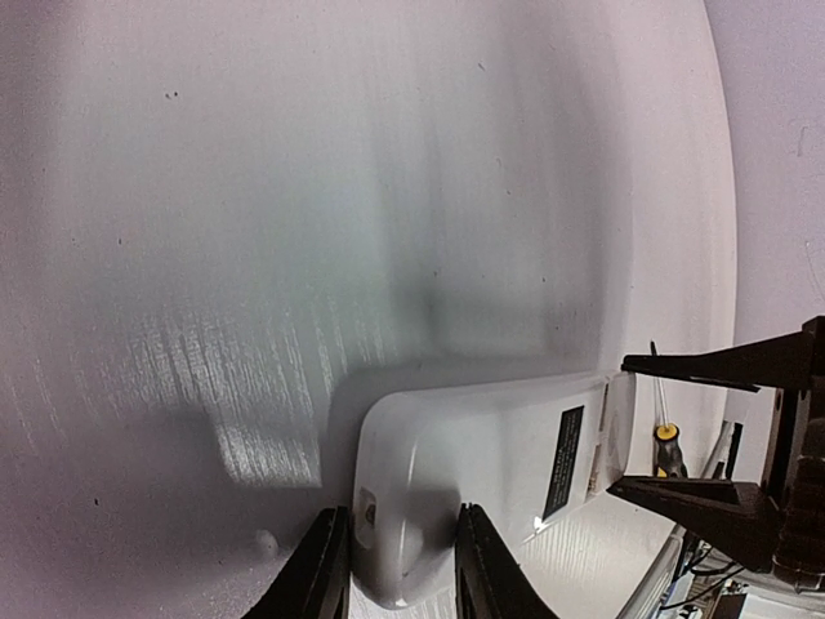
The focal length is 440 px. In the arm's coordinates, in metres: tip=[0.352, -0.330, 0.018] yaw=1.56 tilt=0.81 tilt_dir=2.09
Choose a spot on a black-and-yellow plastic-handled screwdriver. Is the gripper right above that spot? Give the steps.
Black-and-yellow plastic-handled screwdriver: pixel (668, 463)
Spot straight below the gripper: (399, 528)
Offset right in the picture ≈ 0.248 m
Offset up in the picture ≈ -0.072 m, after correcting for the viewing angle (in raw pixels, the point is above the landing spot)
Picture right, in the arm's axes = (cos(yaw), sin(yaw)) = (cos(1.56), sin(1.56)) = (0.011, 1.000)
Picture up, in the arm's axes = (-sin(yaw), cos(yaw)) = (-1.000, 0.011)
Move = offset right · picture right + offset up · picture up = 0.248 · (0.011, 1.000) + (-0.072) · (-1.000, 0.011) = (0.075, 0.247) m
New position = tip + move = (0.352, -0.330) + (0.075, 0.247) = (0.427, -0.083) m
Distance to move = √(0.075² + 0.247²) = 0.258 m
Lined up (within 0.02 m)? 0.258 ≥ 0.02, so no
